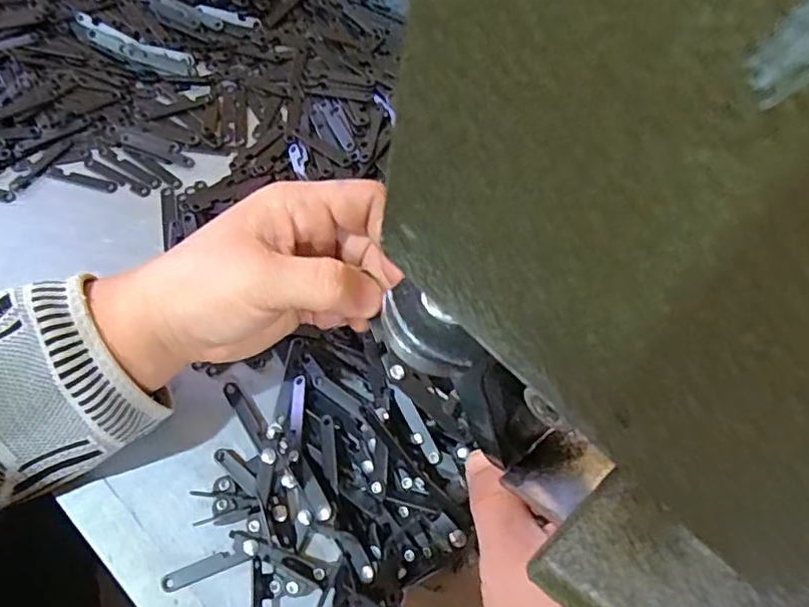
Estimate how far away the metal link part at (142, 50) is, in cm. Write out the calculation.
Edges: (76, 27), (200, 76)
Actual span ≈ 9.6 cm
Span in pixels = √((200 − 76)² + (76 − 27)²) = 133 px
Focal length ≈ 600 px
Depth = focal length × actual span / span in pixels = 600 × 9.6 / 133 = 43.3 cm
